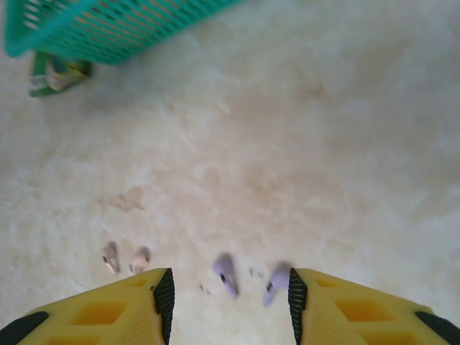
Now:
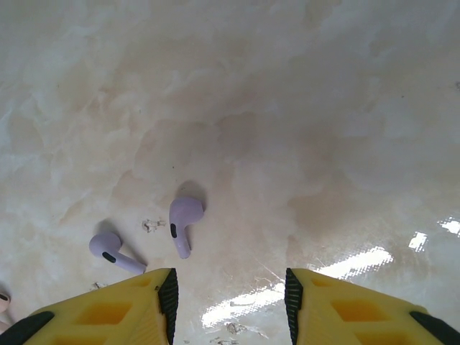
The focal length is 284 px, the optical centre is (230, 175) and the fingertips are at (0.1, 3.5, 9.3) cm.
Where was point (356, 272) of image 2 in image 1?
out of view
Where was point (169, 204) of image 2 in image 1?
[272, 268]
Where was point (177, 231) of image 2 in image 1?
[271, 289]
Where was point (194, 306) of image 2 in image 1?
[253, 339]
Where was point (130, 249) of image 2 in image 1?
[234, 278]
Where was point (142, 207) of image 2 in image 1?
[255, 260]
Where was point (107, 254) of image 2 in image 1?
[222, 274]
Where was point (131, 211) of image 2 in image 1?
[247, 258]
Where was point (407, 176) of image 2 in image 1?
out of view
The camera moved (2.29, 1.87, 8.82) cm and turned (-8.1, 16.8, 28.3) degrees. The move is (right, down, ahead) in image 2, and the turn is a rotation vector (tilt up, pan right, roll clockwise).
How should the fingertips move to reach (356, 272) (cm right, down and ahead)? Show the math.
Same point in image 1: out of view, so can't triangulate
Estimated depth ≈ 13.1 cm
Right of the camera = (x - centre x) * depth / focal length = (356 - 230) * 13.1 / 284 = 5.8 cm
Down from the camera = (y - centre y) * depth / focal length = (272 - 175) * 13.1 / 284 = 4.5 cm
Offset = (right, down, depth) - fingertips = (5.8, 4.5, 13.1) - (0.1, 3.5, 9.3) = (5.7, 1.0, 3.8) cm
Between the fingers? no
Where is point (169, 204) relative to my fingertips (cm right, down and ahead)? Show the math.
Same point in image 1: (272, 268)
Lens distortion: small
Corrected for the turn = (272, 268) rotated by (8.1, -16.8, -28.3) degrees = (219, 216)
Parallax in x = 219 - 169 = 50 px
Pixels from centre = 219 - 230 = -11 px
Depth = (focal length * move right - pixels from centre * move ahead) / parallax = (284 * 2.29 - (-11) * 8.82) / 50 = (650.36 - (-97.02)) / 50 = 747.38 / 50 = 14.9 cm
Right of the camera = (x - centre x) * depth / focal length = (169 - 230) * 14.9 / 284 = -3.2 cm
Down from the camera = (y - centre y) * depth / focal length = (204 - 175) * 14.9 / 284 = 1.5 cm
Offset = (right, down, depth) - fingertips = (-3.2, 1.5, 14.9) - (0.1, 3.5, 9.3) = (-3.3, -2.0, 5.6) cm
Between the fingers? no
